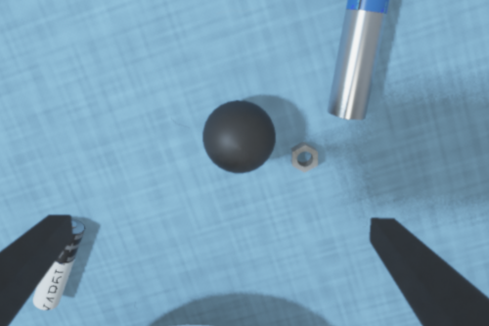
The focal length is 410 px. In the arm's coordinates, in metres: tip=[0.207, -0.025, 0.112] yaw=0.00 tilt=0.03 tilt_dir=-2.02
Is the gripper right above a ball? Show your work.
Ball: at (239, 136)
Where the gripper would land: (224, 163)
Offset right in the image ≈ 0.007 m
Offset up in the image ≈ 0.014 m
Image right, in the arm's axes = (cos(yaw), sin(yaw)) = (cos(0.00), sin(0.00)) = (1.000, 0.000)
Image up, in the arm's axes = (-sin(yaw), cos(yaw)) = (0.000, 1.000)
Move = offset right × image right + offset up × image up = 0.007 × (1.000, 0.000) + 0.014 × (0.000, 1.000) = (0.007, 0.014) m
Target = tip + move = (0.207, -0.025) + (0.007, 0.014) = (0.214, -0.011) m
Length of the move = √(0.007² + 0.014²) = 0.016 m
Lined up (within 0.02 m)? 0.016 < 0.02, so yes
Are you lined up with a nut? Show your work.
Nut: at (309, 163)
Where the gripper would land: (224, 163)
Offset right in the image ≈ 0.043 m
Offset up in the image ≈ -0.009 m
Image right, in the arm's axes = (cos(yaw), sin(yaw)) = (cos(0.00), sin(0.00)) = (1.000, 0.000)
Image up, in the arm's axes = (-sin(yaw), cos(yaw)) = (0.000, 1.000)
Move = offset right × image right + offset up × image up = 0.043 × (1.000, 0.000) + (-0.009) × (0.000, 1.000) = (0.043, -0.009) m
Target = tip + move = (0.207, -0.025) + (0.043, -0.009) = (0.250, -0.034) m
Length of the move = √(0.043² + (-0.009)²) = 0.044 m
Lined up (within 0.02 m)? 0.044 ≥ 0.02, so no
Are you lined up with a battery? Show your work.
Battery: at (359, 46)
Where the gripper would land: (224, 163)
Offset right in the image ≈ 0.061 m
Offset up in the image ≈ 0.051 m
Image right, in the arm's axes = (cos(yaw), sin(yaw)) = (cos(0.00), sin(0.00)) = (1.000, 0.000)
Image up, in the arm's axes = (-sin(yaw), cos(yaw)) = (0.000, 1.000)
Move = offset right × image right + offset up × image up = 0.061 × (1.000, 0.000) + 0.051 × (0.000, 1.000) = (0.061, 0.051) m
Target = tip + move = (0.207, -0.025) + (0.061, 0.051) = (0.268, 0.026) m
Length of the move = √(0.061² + 0.051²) = 0.080 m
Lined up (within 0.02 m)? 0.080 ≥ 0.02, so no
